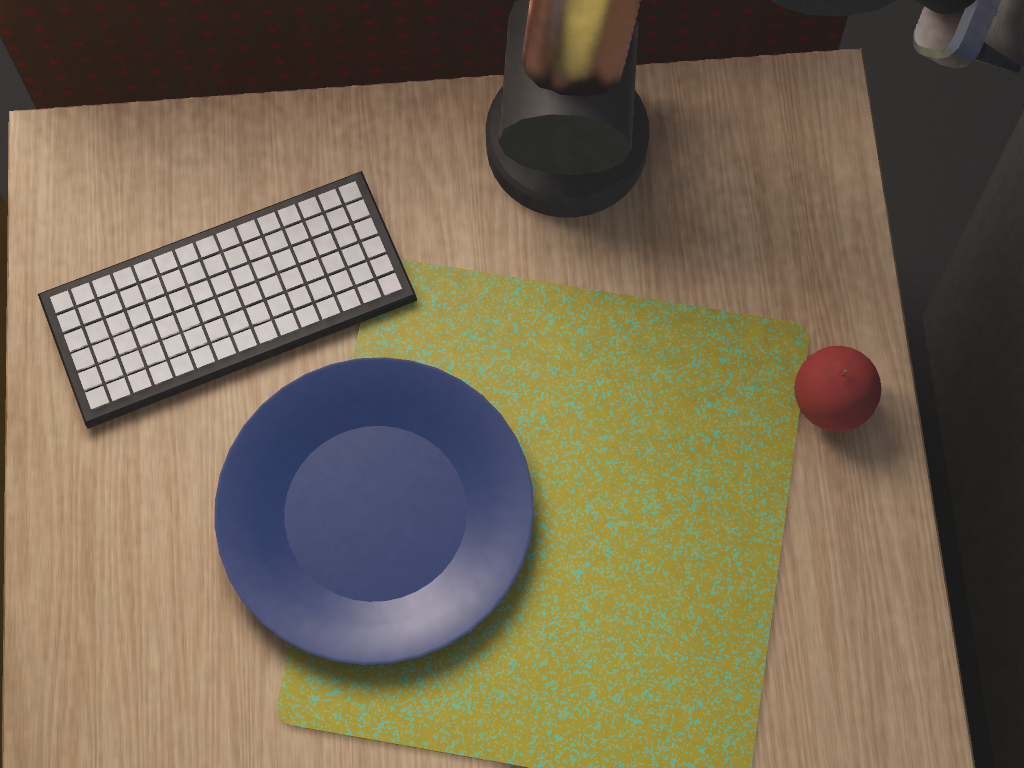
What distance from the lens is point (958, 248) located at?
7.429 ft

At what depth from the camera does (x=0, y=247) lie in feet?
6.366

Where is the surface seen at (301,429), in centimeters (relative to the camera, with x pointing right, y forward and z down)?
(-17.7, 166.1, 3.8)

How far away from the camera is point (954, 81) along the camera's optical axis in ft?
8.486

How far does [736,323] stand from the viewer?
1.701 meters

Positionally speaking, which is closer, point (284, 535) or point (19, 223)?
point (284, 535)

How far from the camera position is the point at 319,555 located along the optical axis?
163.0 cm

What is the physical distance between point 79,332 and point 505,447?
1.244 ft

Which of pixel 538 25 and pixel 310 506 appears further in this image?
pixel 310 506

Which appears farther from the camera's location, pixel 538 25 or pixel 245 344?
pixel 245 344

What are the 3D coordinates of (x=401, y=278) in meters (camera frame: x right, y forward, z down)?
(-0.095, 1.703, -0.091)

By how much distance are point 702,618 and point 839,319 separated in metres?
0.293

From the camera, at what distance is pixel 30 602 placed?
1.626 m

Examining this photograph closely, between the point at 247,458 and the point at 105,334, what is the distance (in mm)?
169

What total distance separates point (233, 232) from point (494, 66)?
1.195ft

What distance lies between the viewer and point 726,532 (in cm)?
163.7

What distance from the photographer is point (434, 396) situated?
1.665m
